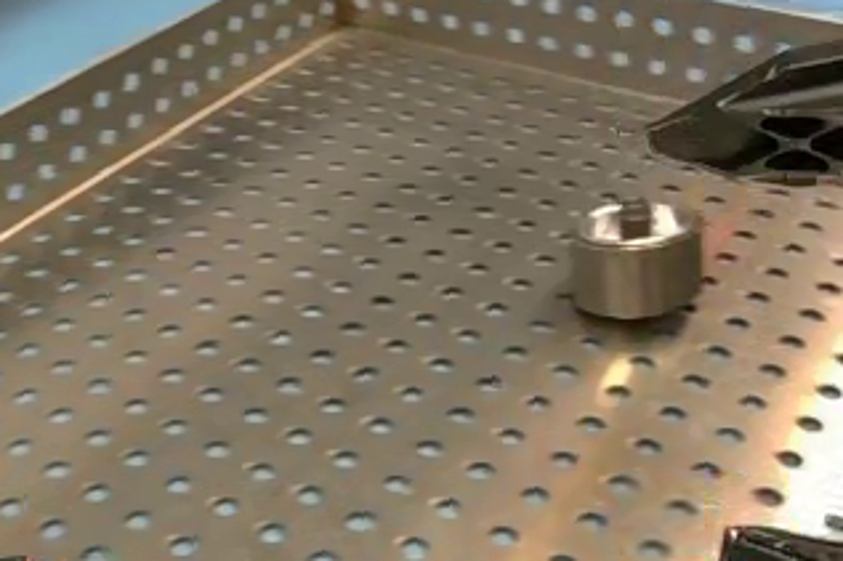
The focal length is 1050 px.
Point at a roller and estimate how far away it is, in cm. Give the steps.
Position in the image: (634, 259)
Edges: (573, 260), (700, 260)
Size in pixels = 700 − 573 = 127 px
True size ≈ 3.4 cm
Depth = focal length × true size ÷ size in pixels = 1050 × 3.4 ÷ 127 = 28.1 cm
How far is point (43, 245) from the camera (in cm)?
33.1
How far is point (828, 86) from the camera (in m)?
0.201
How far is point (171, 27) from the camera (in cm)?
37.4
